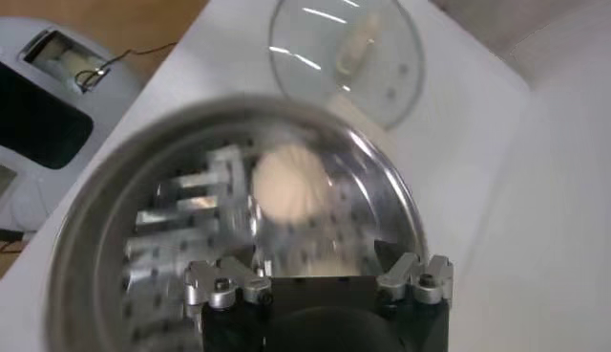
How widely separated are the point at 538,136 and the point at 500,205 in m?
0.145

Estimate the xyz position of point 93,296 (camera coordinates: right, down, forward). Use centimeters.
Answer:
(-17.3, 9.2, 25.0)

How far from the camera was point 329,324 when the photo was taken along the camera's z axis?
0.417 feet

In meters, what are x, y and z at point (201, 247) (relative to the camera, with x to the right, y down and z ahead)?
(-0.101, 0.062, 0.299)

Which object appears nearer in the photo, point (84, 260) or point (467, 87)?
point (84, 260)

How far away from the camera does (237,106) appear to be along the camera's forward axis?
0.949 ft

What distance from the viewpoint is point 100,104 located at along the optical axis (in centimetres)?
91.8

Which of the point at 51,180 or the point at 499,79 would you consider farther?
the point at 51,180

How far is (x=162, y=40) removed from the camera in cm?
115.7

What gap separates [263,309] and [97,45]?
44.06 inches

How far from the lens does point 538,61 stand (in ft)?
2.055

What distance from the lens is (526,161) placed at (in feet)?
1.925

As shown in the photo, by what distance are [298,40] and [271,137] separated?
29.2cm

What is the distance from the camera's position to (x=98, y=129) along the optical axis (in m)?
0.898

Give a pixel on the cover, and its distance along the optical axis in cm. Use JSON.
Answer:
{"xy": [344, 56], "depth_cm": 51.0}

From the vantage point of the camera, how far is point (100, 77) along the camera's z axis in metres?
0.941

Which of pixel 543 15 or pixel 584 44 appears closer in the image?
pixel 584 44

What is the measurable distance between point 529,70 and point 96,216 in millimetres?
792
